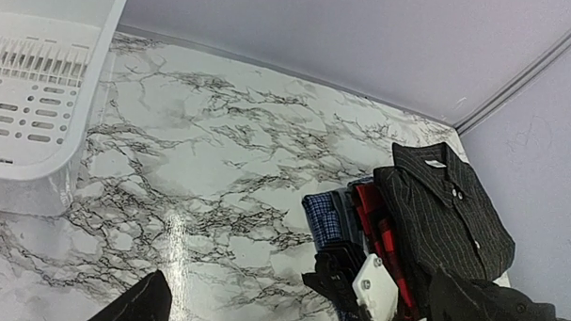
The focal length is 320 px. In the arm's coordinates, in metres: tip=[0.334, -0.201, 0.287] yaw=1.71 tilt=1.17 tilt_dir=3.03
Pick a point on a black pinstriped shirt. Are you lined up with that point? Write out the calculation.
Black pinstriped shirt: pixel (449, 226)
Going straight down, the gripper lands at: (174, 319)
Offset right in the image: about 0.298 m
Offset up in the image: about 0.111 m
Image right, in the arm's axes = (cos(yaw), sin(yaw)) = (cos(1.71), sin(1.71)) = (-0.139, 0.990)
Image up, in the arm's axes = (-sin(yaw), cos(yaw)) = (-0.990, -0.139)
Move = offset right * image right + offset up * image up = 0.298 * (-0.139, 0.990) + 0.111 * (-0.990, -0.139) = (-0.151, 0.280) m
Target = tip + move = (0.334, -0.201) + (-0.151, 0.280) = (0.183, 0.079) m
Length of the move = sqrt((-0.151)^2 + 0.280^2) = 0.318 m
Lined up (within 0.02 m)? 0.318 >= 0.02, so no
